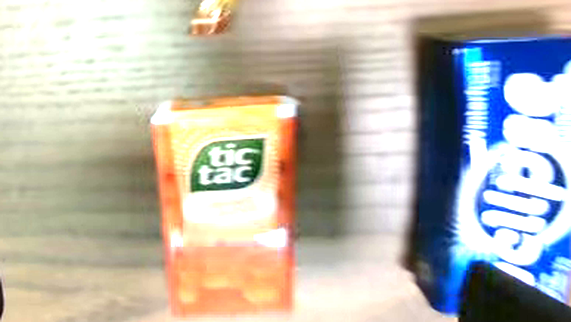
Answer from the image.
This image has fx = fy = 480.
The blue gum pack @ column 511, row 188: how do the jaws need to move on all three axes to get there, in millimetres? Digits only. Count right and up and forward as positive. 74, 1, 38
